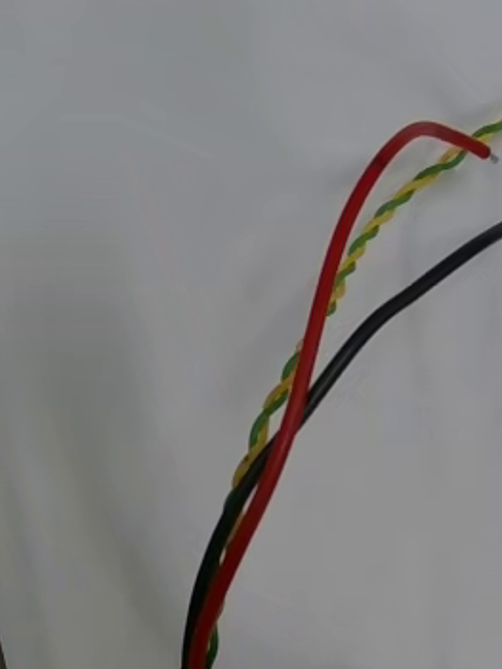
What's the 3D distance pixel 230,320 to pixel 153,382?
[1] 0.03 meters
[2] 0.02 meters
2

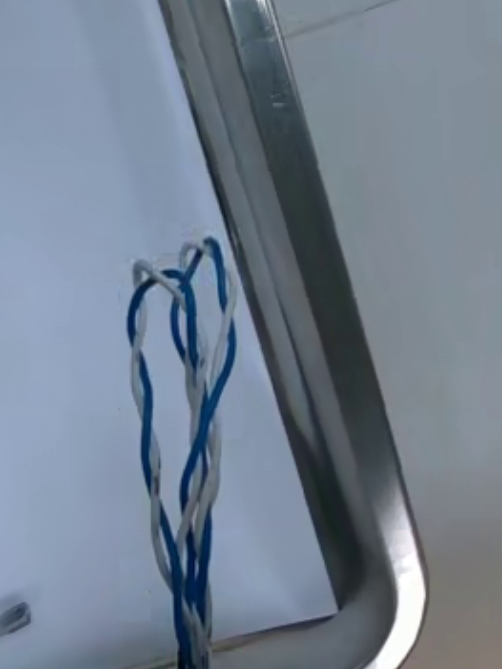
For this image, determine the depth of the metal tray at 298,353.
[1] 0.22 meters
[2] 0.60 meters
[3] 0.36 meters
1

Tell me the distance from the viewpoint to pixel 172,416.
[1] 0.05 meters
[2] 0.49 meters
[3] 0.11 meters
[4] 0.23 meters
4

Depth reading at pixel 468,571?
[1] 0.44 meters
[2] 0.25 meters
2

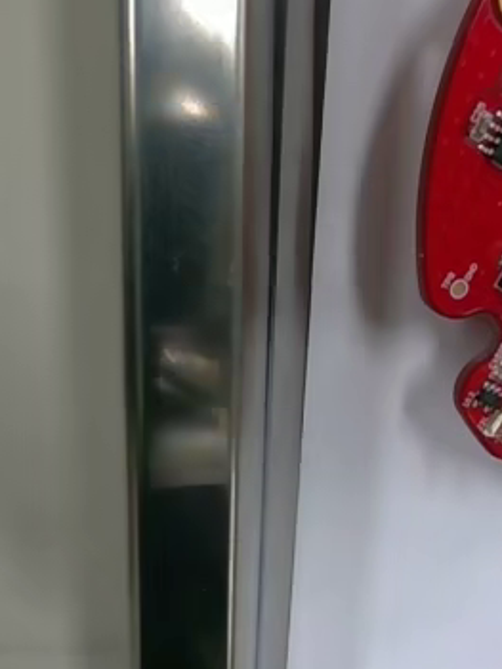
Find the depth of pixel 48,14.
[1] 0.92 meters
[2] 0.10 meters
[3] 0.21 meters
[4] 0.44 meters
2

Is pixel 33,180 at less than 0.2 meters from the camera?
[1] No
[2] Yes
2

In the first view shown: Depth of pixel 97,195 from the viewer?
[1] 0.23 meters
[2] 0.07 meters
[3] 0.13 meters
3

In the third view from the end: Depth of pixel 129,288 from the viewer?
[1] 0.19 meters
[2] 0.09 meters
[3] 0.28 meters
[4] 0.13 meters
4

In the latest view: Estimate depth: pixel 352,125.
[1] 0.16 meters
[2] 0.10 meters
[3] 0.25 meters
2

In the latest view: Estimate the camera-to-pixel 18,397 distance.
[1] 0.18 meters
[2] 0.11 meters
2

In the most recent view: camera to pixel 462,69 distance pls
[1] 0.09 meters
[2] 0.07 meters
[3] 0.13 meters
1

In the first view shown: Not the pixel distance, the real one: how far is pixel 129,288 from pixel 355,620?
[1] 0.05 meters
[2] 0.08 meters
2

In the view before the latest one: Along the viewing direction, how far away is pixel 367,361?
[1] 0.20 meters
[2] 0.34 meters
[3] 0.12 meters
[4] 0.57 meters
1

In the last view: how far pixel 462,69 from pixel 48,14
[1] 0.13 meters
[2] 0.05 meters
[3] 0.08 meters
2

